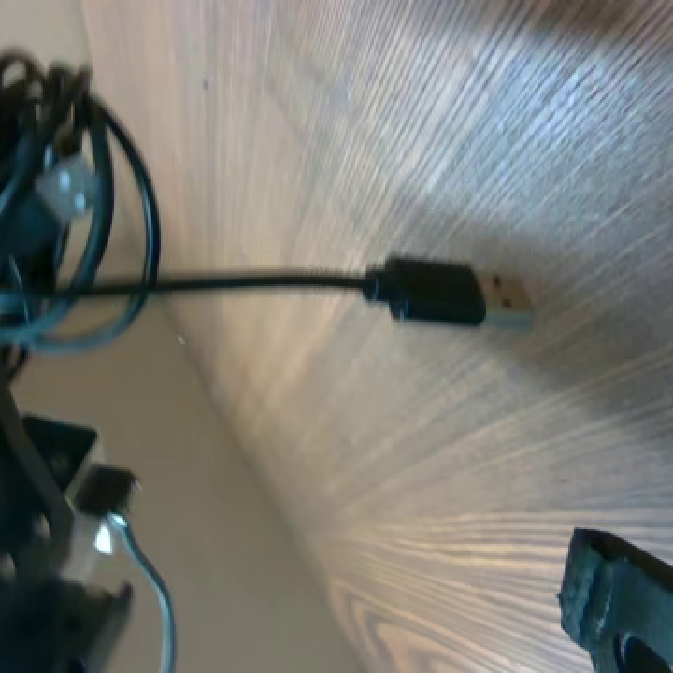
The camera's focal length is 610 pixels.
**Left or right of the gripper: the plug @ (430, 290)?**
Right

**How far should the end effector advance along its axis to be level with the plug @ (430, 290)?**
10 cm

